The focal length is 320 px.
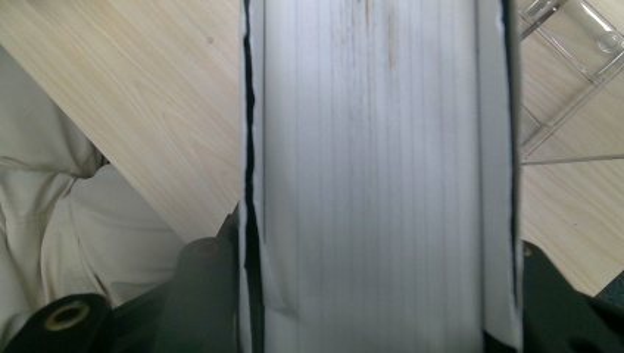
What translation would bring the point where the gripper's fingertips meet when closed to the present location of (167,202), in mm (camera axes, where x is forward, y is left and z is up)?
(186, 144, -18)

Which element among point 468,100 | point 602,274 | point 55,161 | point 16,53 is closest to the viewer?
point 468,100

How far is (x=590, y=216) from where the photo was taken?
0.871 feet

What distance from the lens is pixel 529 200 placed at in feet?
0.89

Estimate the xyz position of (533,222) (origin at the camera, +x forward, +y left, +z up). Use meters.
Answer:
(0.269, -0.188, -0.040)

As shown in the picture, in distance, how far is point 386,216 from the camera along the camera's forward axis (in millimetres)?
63

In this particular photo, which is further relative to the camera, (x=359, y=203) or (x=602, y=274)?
(x=602, y=274)

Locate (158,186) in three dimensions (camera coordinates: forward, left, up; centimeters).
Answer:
(30.0, 14.4, -0.9)

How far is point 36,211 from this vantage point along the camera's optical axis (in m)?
0.37

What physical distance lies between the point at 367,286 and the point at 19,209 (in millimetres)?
448

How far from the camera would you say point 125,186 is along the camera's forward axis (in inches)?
15.19

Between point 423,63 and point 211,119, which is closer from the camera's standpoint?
point 423,63

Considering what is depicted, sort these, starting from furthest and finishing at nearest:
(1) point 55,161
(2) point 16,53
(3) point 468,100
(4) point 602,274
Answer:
(1) point 55,161 → (2) point 16,53 → (4) point 602,274 → (3) point 468,100

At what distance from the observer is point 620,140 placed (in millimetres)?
265

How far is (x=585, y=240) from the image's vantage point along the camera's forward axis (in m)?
0.27

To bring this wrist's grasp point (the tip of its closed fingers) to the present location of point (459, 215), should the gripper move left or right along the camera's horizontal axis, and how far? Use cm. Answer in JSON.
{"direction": "right", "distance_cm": 2.0}

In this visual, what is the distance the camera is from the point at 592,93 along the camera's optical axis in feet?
0.87

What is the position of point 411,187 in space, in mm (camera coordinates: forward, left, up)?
(63, -20, -2)

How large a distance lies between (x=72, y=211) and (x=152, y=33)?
0.23 m

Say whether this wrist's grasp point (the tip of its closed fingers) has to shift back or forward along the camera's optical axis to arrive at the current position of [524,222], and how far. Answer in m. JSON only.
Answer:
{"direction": "forward", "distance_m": 0.158}

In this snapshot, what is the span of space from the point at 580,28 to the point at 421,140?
12.32 inches

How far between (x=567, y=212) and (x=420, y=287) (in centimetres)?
28.1

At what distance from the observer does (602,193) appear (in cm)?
26.5

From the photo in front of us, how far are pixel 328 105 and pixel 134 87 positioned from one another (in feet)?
1.00

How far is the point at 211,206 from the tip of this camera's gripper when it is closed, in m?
0.21

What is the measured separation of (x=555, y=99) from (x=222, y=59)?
29.4 cm
